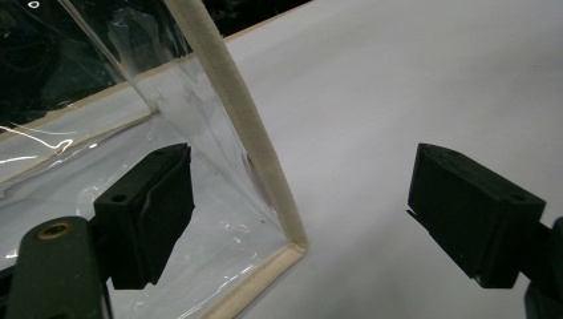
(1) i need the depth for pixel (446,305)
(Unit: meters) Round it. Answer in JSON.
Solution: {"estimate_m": 0.13}
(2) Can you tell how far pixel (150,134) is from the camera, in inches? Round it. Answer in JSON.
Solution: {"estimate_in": 11}
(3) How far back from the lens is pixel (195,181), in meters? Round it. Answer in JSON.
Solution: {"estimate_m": 0.22}
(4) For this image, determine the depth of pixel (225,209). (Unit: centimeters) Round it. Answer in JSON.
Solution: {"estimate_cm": 20}
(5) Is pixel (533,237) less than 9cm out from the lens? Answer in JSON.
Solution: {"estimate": true}
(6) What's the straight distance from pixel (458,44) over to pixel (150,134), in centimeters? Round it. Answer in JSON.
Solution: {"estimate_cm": 34}
